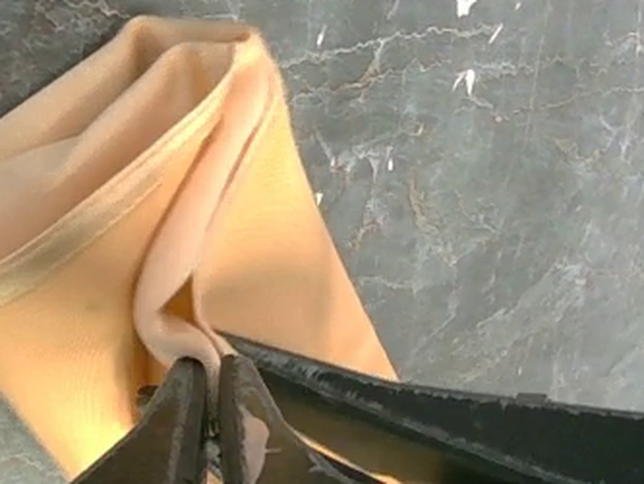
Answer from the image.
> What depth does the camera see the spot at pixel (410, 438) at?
Looks like 14.4 cm.
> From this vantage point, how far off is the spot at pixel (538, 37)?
Around 29.5 cm.
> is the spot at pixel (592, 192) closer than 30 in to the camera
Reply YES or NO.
YES
